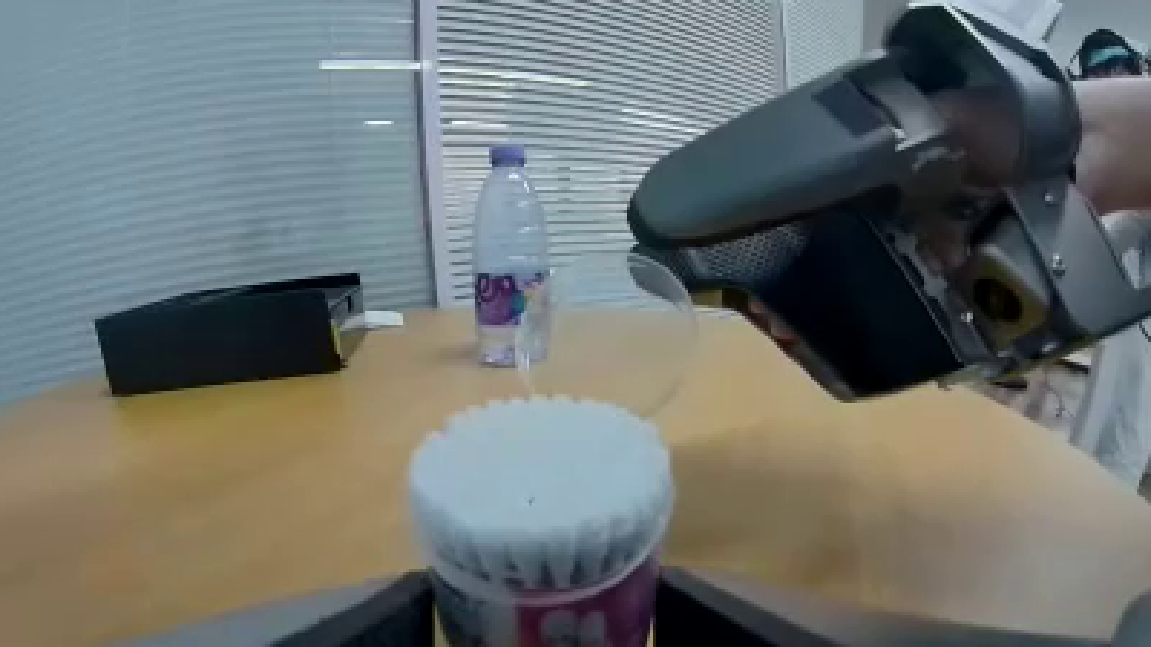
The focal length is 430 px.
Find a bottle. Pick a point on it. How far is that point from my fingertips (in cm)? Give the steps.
Where the fingertips would meet: at (575, 561), depth ≈ 11.0 cm
Bottle: at (510, 219), depth ≈ 36.4 cm
Forward = object depth − fingertip depth = 36.4 − 11.0 = 25.4 cm
Right of the fingertips ≈ -3.8 cm
Down from the fingertips ≈ -17.8 cm
Total distance = √(forward² + right² + down²) = √(25.4² + (-3.8)² + (-17.8)²) = 31.2 cm
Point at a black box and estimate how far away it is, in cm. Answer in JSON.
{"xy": [248, 332], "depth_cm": 36.5}
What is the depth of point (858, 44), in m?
1.343
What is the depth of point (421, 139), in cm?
73.4
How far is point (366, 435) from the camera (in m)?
0.269
